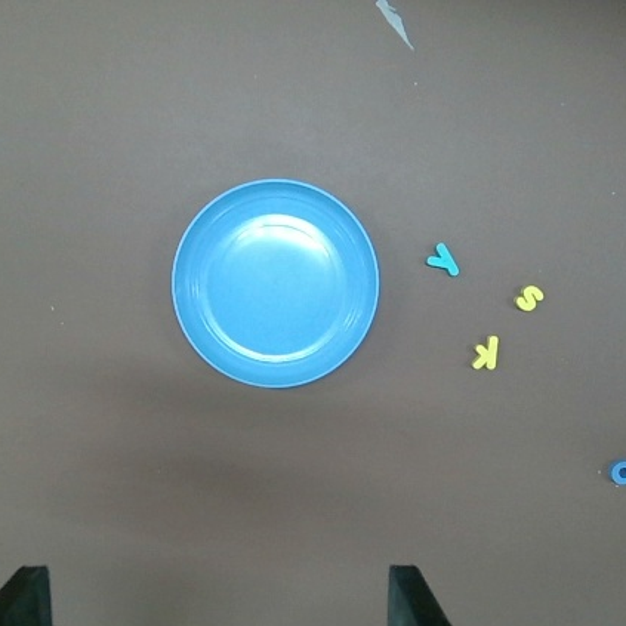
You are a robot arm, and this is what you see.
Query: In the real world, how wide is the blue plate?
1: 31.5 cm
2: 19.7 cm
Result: 2
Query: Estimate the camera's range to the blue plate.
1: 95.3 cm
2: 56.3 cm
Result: 2
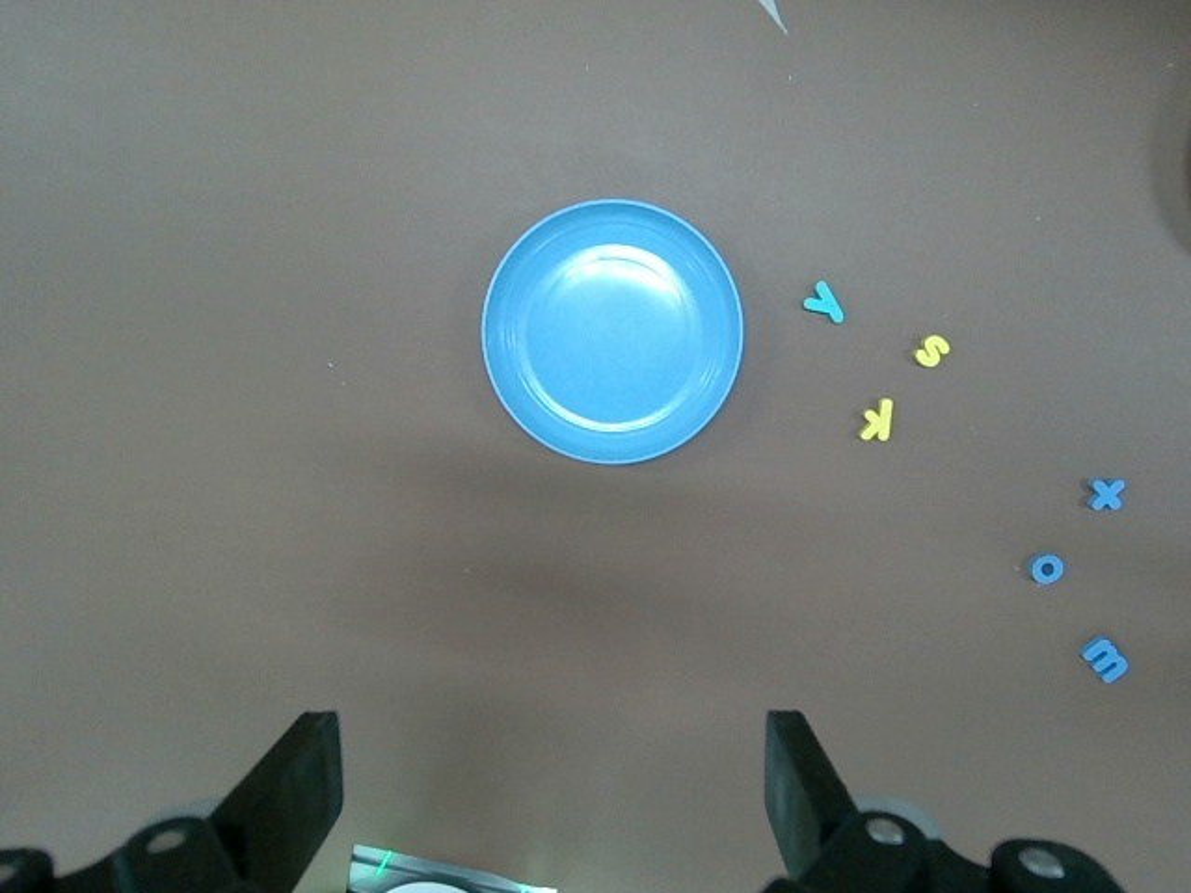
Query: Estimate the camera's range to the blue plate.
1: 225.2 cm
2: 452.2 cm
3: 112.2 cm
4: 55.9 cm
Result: 4
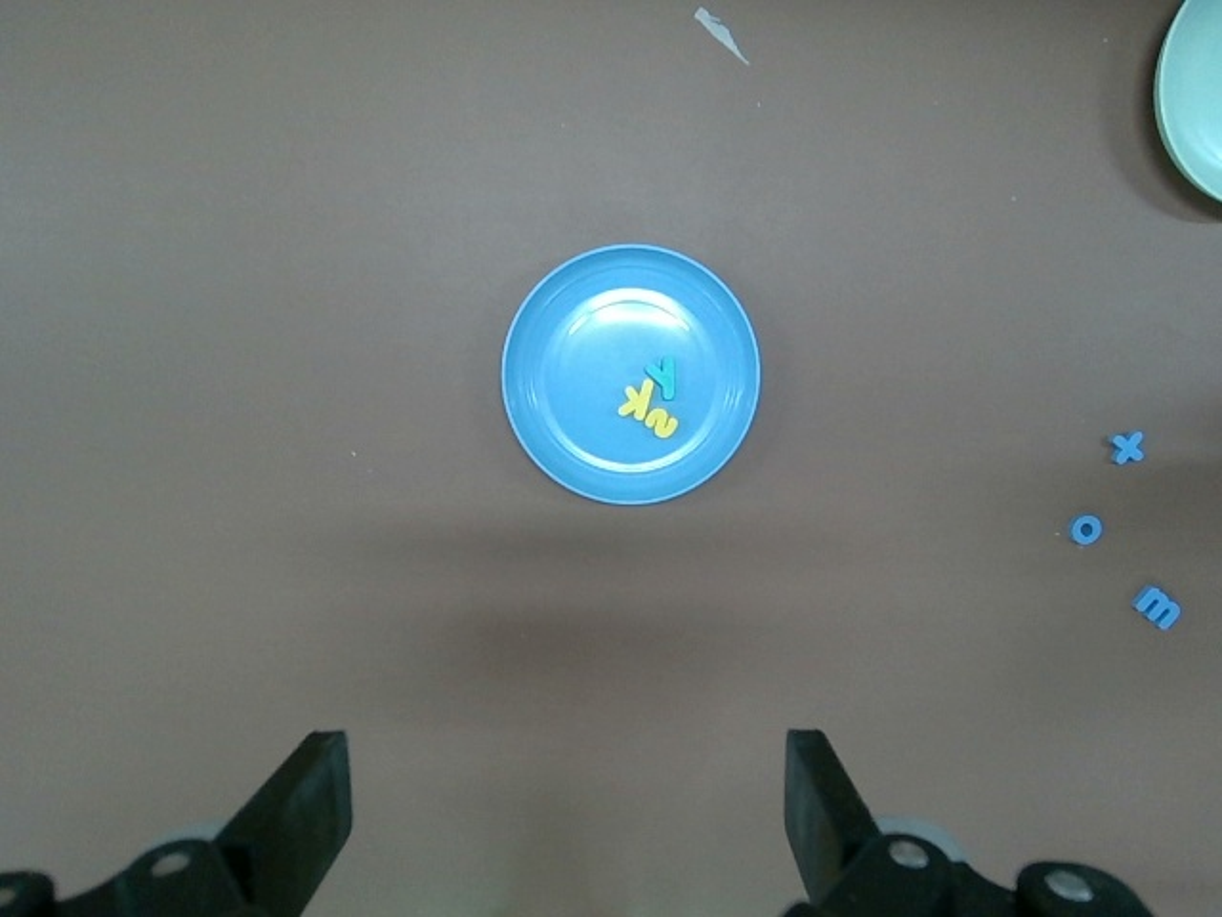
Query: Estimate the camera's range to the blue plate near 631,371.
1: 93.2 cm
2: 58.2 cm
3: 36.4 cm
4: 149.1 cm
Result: 2
